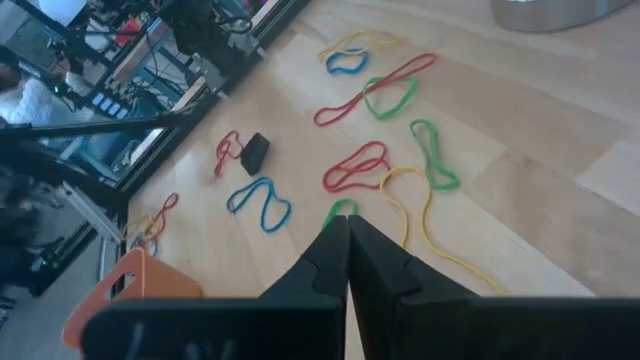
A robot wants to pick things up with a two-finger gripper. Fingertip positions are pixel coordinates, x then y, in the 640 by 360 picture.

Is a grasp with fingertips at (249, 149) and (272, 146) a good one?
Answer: Yes

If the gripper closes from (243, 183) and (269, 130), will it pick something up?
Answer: Yes

